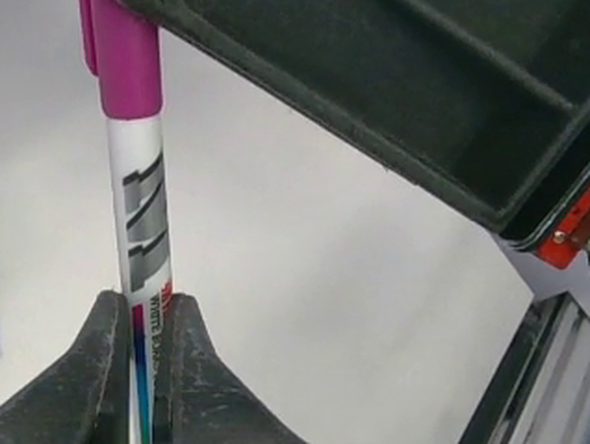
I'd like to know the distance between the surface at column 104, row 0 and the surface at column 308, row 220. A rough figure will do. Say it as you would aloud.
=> fifteen inches
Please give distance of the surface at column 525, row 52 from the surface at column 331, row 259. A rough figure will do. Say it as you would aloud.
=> fourteen inches
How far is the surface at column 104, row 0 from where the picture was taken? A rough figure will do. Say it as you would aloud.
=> five inches
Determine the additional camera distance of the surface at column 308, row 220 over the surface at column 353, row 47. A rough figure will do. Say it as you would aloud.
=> fourteen inches
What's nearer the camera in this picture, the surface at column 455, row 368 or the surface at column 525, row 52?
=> the surface at column 525, row 52
